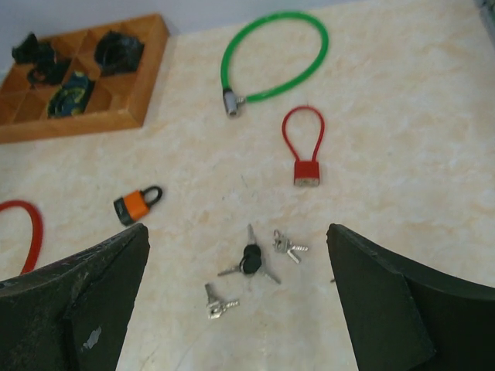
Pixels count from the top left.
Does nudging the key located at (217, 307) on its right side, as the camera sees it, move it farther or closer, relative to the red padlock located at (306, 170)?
Farther

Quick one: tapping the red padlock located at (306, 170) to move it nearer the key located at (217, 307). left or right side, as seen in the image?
Right

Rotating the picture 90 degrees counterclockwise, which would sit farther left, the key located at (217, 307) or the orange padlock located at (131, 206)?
The orange padlock

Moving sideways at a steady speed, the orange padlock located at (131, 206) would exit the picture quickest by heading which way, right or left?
Left

